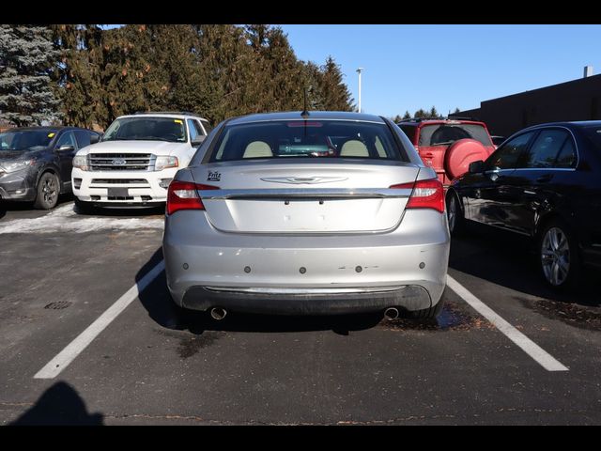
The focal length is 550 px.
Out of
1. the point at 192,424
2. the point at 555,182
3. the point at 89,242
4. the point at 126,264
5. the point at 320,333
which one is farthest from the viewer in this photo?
the point at 89,242

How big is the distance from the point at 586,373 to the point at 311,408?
1.81m

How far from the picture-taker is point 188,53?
2848cm

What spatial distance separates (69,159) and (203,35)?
81.0 feet

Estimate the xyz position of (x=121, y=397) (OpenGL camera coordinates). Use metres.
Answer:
(-1.04, -1.00, -3.19)

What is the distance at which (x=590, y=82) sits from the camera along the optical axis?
2331 centimetres

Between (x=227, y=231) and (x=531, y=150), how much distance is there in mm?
4069

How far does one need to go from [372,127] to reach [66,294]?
327 cm

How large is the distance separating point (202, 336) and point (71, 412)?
1.27 meters

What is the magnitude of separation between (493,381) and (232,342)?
182cm

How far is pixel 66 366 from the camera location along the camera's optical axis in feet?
11.9

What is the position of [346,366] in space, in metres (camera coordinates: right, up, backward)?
(0.31, -0.93, -3.62)

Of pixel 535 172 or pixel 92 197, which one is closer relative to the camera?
pixel 535 172

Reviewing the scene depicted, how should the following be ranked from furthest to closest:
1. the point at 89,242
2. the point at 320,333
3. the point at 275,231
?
the point at 89,242
the point at 320,333
the point at 275,231

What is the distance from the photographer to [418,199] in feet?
11.6

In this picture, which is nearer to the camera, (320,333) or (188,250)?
(188,250)

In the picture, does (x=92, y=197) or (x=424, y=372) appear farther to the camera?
(x=92, y=197)

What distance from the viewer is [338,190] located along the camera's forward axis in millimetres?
3422

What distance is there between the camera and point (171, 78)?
1083 inches

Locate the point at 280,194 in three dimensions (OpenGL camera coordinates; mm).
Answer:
(-126, 196, -3426)

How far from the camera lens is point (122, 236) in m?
8.06

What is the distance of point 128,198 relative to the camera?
9.36m

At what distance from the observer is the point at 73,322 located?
4.46 metres
